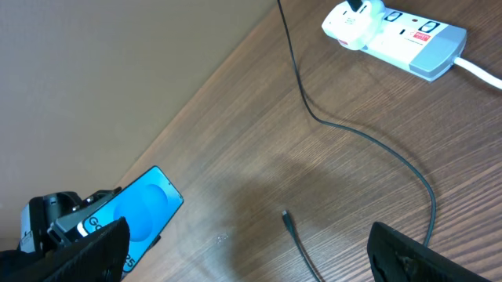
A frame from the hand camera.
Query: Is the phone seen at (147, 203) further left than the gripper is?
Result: Yep.
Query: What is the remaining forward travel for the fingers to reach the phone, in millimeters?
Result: 182 mm.
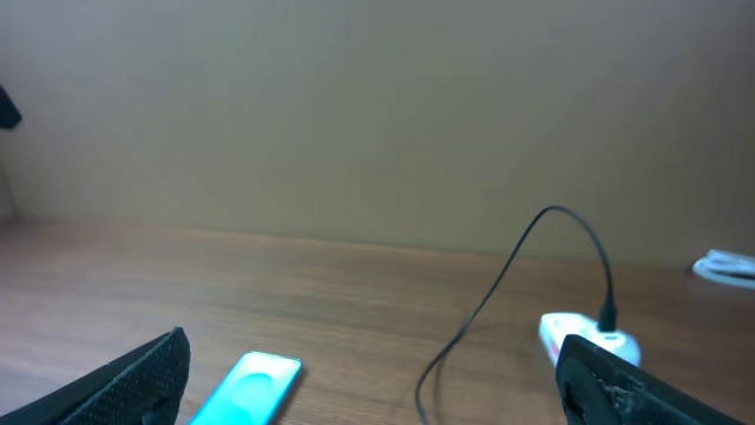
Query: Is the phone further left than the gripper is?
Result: Yep.
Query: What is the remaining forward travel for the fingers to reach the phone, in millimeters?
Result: 177 mm.
